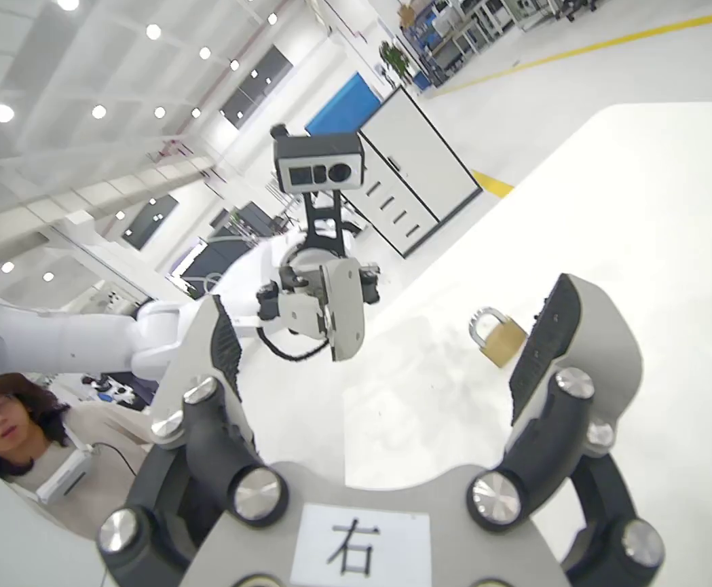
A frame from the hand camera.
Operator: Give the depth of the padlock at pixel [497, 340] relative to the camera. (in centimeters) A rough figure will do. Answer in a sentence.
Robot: From the lens, the padlock at pixel [497, 340] is about 31 cm away.
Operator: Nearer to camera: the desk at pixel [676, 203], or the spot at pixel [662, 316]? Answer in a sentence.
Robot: Measured from the camera, the closer of the desk at pixel [676, 203] and the spot at pixel [662, 316] is the spot at pixel [662, 316].
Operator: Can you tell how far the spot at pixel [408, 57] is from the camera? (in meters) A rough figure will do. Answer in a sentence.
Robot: From the lens, the spot at pixel [408, 57] is about 5.10 m away.
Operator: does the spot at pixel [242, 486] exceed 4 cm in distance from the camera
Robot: Yep
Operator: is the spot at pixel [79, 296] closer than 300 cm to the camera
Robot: Nope
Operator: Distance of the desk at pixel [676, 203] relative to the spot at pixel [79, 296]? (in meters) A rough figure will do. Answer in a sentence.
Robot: The distance of the spot at pixel [79, 296] from the desk at pixel [676, 203] is about 6.17 m.
